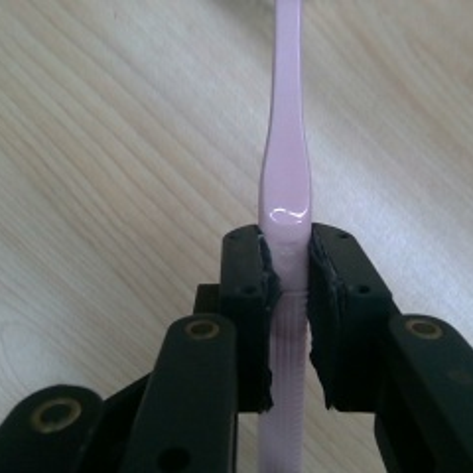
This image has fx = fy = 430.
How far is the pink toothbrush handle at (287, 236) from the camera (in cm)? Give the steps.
Actual size ~ 1.1 cm
Opposite edges: (263, 236), (310, 236)
Apparent size = 310 - 263 = 47 px
Distance = focal length * actual size / apparent size = 430 * 1.1 / 47 = 10.1 cm
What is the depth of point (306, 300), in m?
0.099
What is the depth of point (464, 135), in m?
0.197
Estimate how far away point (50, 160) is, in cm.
21.1
